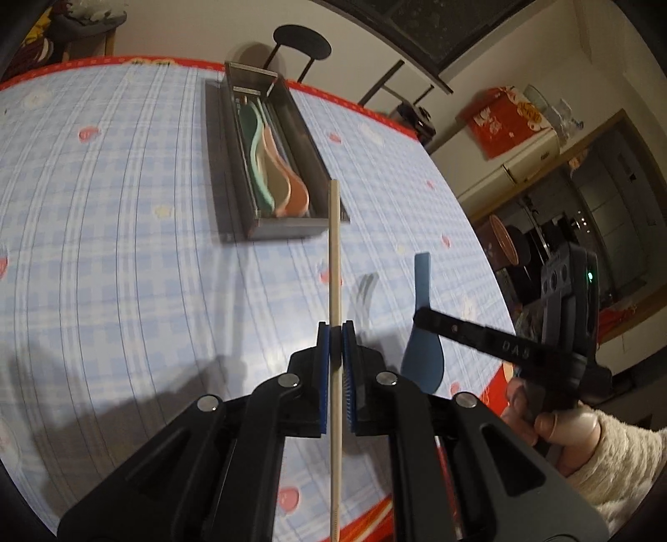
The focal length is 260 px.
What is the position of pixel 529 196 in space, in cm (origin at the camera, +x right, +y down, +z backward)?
(284.8, -103.2, -283.1)

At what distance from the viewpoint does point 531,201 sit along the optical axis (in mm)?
2838

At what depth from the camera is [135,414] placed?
107 millimetres

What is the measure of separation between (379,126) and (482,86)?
164.2 centimetres

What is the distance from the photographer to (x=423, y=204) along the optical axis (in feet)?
1.521

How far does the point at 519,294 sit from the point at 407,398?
385.0cm

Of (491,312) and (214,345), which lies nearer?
(214,345)

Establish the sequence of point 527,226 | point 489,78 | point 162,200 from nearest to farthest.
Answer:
point 162,200, point 489,78, point 527,226

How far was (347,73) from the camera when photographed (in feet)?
3.583

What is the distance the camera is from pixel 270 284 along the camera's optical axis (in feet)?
0.690

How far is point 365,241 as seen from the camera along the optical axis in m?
0.308

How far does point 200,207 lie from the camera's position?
19.9 centimetres

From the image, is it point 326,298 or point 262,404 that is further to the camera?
point 326,298

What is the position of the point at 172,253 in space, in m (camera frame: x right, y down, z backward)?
(-0.123, -0.011, -0.169)

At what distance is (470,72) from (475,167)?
72.3 centimetres

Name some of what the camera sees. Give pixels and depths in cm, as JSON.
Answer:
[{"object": "pale wooden stick", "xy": [334, 250], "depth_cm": 14.1}, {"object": "metal tray", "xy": [287, 229], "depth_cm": 22.0}, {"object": "spoons", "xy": [274, 179], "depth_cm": 23.2}]

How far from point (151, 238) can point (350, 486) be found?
0.262m

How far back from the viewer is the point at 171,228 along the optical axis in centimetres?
17.6
